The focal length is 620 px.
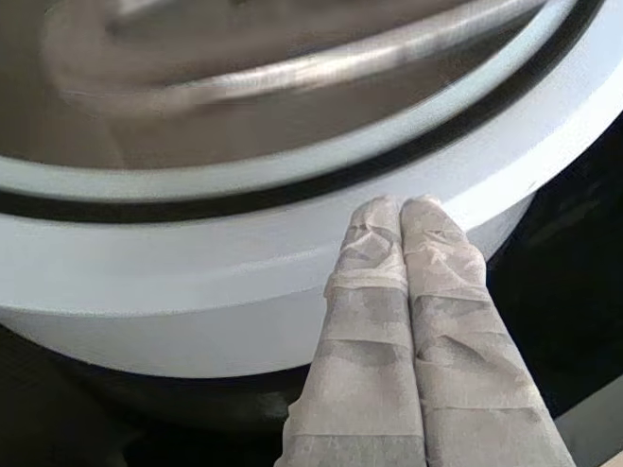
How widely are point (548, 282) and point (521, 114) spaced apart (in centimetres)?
13.8

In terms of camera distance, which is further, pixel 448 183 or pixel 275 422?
pixel 275 422

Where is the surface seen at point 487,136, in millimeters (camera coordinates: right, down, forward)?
(47, -26, 160)

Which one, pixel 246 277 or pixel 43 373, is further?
pixel 43 373

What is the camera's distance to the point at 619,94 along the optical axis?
6.62 inches

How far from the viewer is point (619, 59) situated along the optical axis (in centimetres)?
17.1

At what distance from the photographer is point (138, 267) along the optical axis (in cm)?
14.6

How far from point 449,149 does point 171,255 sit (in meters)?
0.075

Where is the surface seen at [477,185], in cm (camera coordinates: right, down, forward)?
(4.3, -1.2, 15.4)

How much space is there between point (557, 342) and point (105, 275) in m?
0.201

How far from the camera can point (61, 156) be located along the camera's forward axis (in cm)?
30.3

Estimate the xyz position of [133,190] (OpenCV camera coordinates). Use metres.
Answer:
(-0.043, -0.010, 0.154)

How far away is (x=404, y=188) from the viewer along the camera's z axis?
15.3cm

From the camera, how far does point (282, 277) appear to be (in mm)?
147

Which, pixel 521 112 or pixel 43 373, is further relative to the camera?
pixel 43 373

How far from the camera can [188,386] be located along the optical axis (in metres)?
0.252

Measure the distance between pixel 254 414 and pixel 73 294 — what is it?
4.89 inches

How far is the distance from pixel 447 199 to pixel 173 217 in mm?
68

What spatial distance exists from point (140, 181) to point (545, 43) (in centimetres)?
12.0

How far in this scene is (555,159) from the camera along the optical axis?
159 mm

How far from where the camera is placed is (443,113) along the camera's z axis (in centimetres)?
16.4
